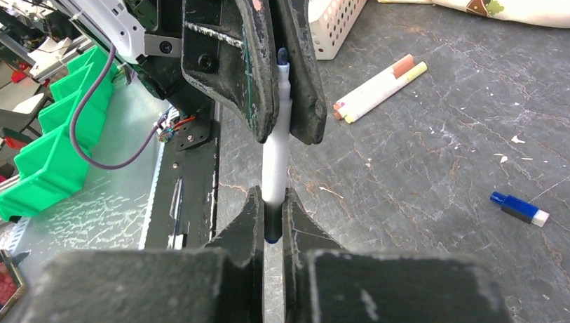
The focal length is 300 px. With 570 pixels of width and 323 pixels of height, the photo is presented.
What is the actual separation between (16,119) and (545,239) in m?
3.045

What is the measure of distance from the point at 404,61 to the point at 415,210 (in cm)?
20.8

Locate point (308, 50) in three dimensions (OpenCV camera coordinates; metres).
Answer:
(0.008, -0.037, 0.100)

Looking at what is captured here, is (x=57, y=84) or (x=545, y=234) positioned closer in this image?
(x=545, y=234)

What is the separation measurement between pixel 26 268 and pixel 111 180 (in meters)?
0.206

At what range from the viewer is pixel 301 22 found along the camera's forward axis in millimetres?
102

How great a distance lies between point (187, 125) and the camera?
0.539m

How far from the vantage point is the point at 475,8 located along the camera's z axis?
386mm

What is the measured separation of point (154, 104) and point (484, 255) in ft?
2.107

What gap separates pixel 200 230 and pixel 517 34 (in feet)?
1.518

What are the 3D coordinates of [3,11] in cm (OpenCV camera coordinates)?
(-101.1, -53.8, 106.0)

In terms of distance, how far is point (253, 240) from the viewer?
8.4cm

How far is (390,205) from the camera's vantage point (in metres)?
0.316

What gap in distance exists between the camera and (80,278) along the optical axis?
32mm

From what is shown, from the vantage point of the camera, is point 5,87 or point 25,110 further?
point 5,87

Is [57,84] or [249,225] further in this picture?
[57,84]

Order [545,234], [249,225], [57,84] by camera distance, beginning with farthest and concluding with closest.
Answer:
[57,84], [545,234], [249,225]

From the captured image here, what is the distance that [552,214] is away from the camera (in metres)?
0.253

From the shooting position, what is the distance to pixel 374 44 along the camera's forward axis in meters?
0.463

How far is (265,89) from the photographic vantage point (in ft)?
0.306

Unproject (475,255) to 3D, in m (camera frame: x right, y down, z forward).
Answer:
(0.162, 0.080, 0.260)

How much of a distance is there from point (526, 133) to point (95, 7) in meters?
0.513

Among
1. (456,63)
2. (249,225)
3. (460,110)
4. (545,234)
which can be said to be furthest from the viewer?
(456,63)
